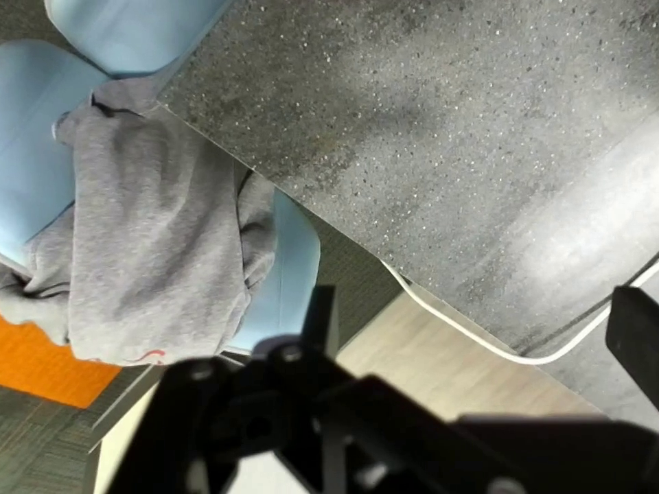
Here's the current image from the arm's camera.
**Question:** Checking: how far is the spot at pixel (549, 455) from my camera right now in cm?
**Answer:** 8.3 centimeters.

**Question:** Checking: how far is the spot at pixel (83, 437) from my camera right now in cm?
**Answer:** 191.0 centimeters.

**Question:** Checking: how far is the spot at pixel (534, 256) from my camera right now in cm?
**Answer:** 58.9 centimeters.

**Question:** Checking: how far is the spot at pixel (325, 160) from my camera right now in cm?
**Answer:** 45.8 centimeters.

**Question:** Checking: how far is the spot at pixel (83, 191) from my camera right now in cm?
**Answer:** 52.3 centimeters.

